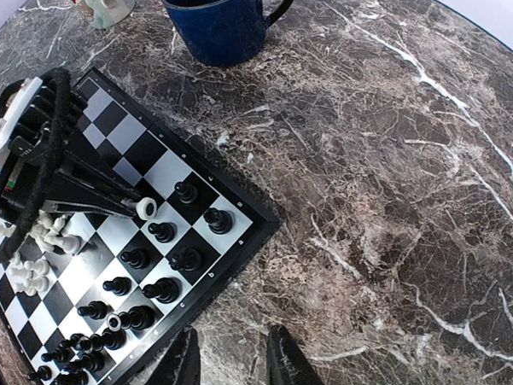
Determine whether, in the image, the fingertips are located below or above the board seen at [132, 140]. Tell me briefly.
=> The fingertips appear below the board seen at [132, 140] in the image.
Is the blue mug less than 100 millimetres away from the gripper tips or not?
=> no
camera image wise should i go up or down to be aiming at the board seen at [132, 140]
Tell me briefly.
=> Move up in the image.
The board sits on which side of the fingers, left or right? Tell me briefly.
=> I'd say left.
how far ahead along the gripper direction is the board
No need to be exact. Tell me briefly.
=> That'd be 186 millimetres.
